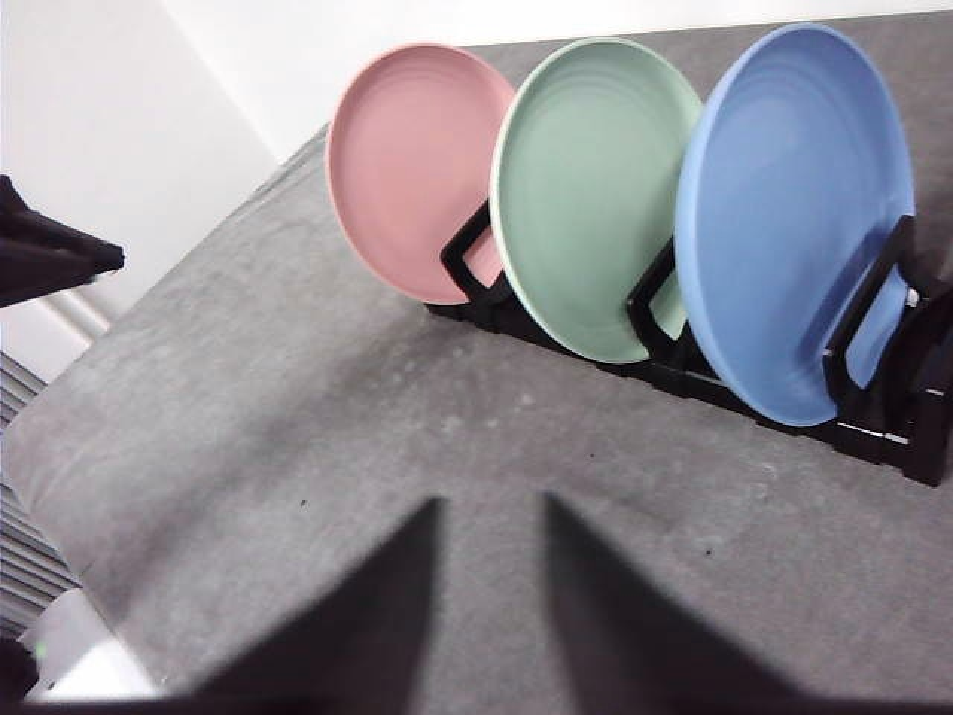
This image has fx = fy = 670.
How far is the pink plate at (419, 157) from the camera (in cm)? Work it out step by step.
True size ≈ 18.5 cm
Opposite edges: (381, 279), (436, 45)
Apparent size = sqrt((436 - 381)^2 + (279 - 45)^2) = 240 px
Depth = focal length * true size / apparent size = 670 * 18.5 / 240 = 51.6 cm
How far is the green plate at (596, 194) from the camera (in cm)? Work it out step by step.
True size ≈ 18.5 cm
Opposite edges: (554, 338), (617, 40)
Apparent size = sqrt((617 - 554)^2 + (338 - 40)^2) = 305 px
Depth = focal length * true size / apparent size = 670 * 18.5 / 305 = 40.6 cm
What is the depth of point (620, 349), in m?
0.431
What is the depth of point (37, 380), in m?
1.416
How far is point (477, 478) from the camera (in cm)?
46.1
